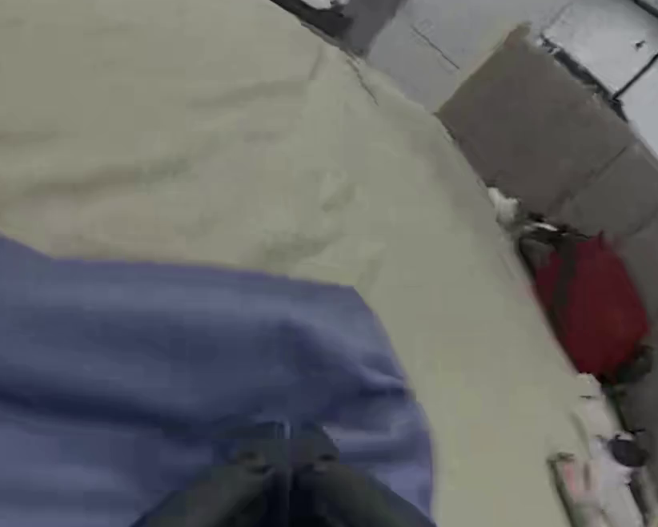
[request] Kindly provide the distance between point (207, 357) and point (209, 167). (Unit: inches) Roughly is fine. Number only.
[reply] 7
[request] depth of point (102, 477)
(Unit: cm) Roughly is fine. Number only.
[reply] 13
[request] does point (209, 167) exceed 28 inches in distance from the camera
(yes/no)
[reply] No
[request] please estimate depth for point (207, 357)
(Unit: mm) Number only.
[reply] 168
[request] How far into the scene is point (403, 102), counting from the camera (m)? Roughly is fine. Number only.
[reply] 1.02
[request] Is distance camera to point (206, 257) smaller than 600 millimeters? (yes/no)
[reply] Yes
